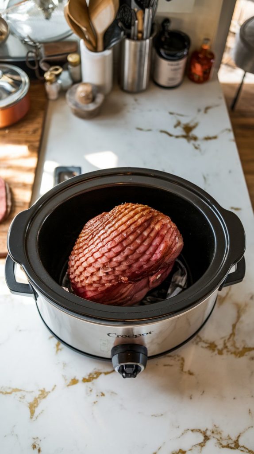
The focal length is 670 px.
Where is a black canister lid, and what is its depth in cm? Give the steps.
Pixel: (172, 42)
Opposite edges: (161, 23), (182, 57)
Size in the image = sqrt((182 - 161)^2 + (57 - 23)^2) = 40 px
Real size ≈ 10.2 cm
Depth = focal length * real size / size in the image = 670 * 10.2 / 40 = 170.8 cm
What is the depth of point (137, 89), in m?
1.760
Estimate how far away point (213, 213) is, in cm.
127.6
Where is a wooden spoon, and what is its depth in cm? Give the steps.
Pixel: (78, 29)
Opposite edges: (63, 8), (94, 51)
Size in the image = sqrt((94 - 63)^2 + (51 - 8)^2) = 53 px
Real size ≈ 12.4 cm
Depth = focal length * real size / size in the image = 670 * 12.4 / 53 = 156.8 cm
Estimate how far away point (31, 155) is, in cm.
160.2
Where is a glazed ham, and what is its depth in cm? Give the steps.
Pixel: (123, 254)
Opposite edges: (72, 287), (173, 222)
Size in the image = sqrt((173 - 72)^2 + (287 - 222)^2) = 120 px
Real size ≈ 22.5 cm
Depth = focal length * real size / size in the image = 670 * 22.5 / 120 = 125.6 cm
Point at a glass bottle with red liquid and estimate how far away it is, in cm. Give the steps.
Pixel: (201, 63)
Opposite edges: (196, 83), (208, 38)
Size in the image = sqrt((208 - 196)^2 + (83 - 38)^2) = 47 px
Real size ≈ 12.3 cm
Depth = focal length * real size / size in the image = 670 * 12.3 / 47 = 175.3 cm
